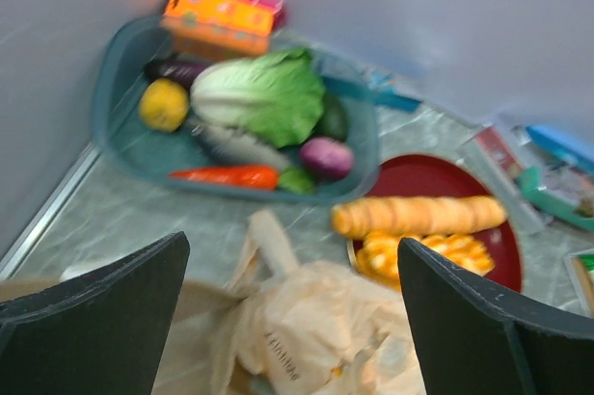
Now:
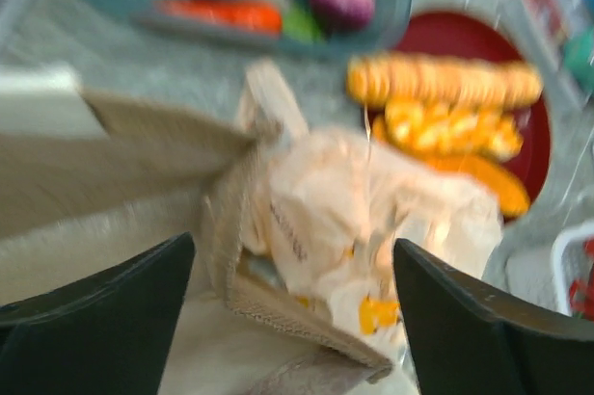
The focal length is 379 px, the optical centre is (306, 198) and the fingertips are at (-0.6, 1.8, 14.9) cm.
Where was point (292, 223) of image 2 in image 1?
[285, 347]
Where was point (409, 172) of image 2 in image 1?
[384, 299]
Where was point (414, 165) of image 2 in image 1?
[388, 291]
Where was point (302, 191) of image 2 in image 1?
[292, 318]
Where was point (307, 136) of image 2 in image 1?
[296, 270]
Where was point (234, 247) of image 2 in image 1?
[226, 375]
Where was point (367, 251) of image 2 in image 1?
[354, 370]
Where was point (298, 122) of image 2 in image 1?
[290, 259]
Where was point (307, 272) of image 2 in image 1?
[299, 390]
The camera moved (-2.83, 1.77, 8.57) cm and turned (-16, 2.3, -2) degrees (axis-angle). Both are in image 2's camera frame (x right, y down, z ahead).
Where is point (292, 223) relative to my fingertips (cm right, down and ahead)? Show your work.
Match in image 1: (285, 347)
Lens distortion: small
With the camera's turn undone = (285, 347) rotated by (16, -2.3, 2) degrees = (268, 234)
Shift in x = 268 − 292 = -24 px
Pixels from centre = 268 − 306 = -38 px
Depth = (focal length × move right − pixels from centre × move ahead) / shift = (379 × (-2.83) − (-38) × 8.57) / (-24) = (-1072.57 − (-325.66)) / (-24) = -746.91 / (-24) = 31.1 cm
Right of the camera = (x − centre x) × depth / focal length = (292 − 306) × 31.1 / 379 = -1.1 cm
Down from the camera = (y − centre y) × depth / focal length = (223 − 198) × 31.1 / 379 = 2.1 cm
Offset = (right, down, depth) − fingertips = (-1.1, 2.1, 31.1) − (-0.6, 1.8, 14.9) = (-0.5, 0.3, 16.2) cm
Would closing now pinch that exact spot? no
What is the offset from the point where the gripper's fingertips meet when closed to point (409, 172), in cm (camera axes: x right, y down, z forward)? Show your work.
Match in image 1: (384, 299)
Lens distortion: small
With the camera's turn undone = (384, 299) rotated by (16, -2.3, 2) degrees = (364, 193)
Shift in x = 364 − 409 = -45 px
Pixels from centre = 364 − 306 = 58 px
Depth = (focal length × move right − pixels from centre × move ahead) / shift = (379 × (-2.83) − 58 × 8.57) / (-45) = (-1072.57 − 497.06) / (-45) = -1569.63 / (-45) = 34.9 cm
Right of the camera = (x − centre x) × depth / focal length = (409 − 306) × 34.9 / 379 = 9.5 cm
Down from the camera = (y − centre y) × depth / focal length = (172 − 198) × 34.9 / 379 = -2.4 cm
Offset = (right, down, depth) − fingertips = (9.5, -2.4, 34.9) − (-0.6, 1.8, 14.9) = (10.1, -4.2, 20.0) cm
Would closing now pinch that exact spot? no
